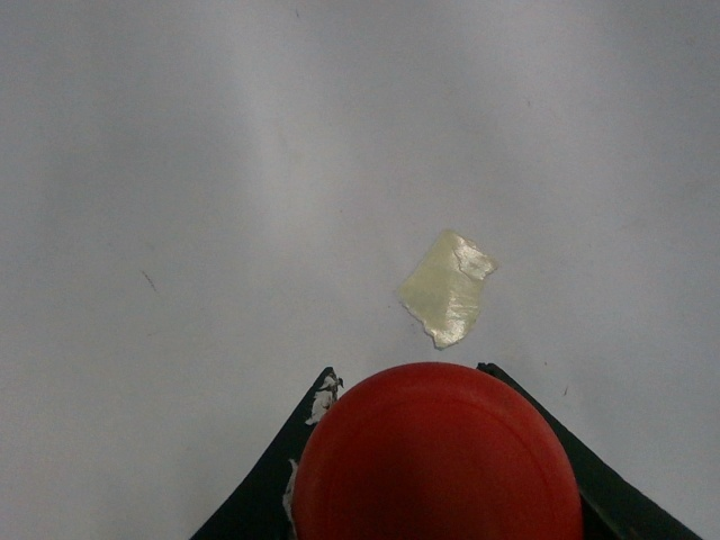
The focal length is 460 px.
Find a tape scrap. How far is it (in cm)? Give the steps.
Pixel: (448, 287)
Edge pixels: (423, 324), (479, 250)
Size in the image = sqrt((479 - 423)^2 + (324 - 250)^2) = 93 px
Physical size ≈ 3.1 cm
Depth = focal length * physical size / size in the image = 460 * 3.1 / 93 = 15.3 cm
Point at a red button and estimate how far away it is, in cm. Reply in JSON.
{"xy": [439, 457], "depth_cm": 6.3}
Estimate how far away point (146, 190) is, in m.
0.16
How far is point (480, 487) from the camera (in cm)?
6.1
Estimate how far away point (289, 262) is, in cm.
15.1
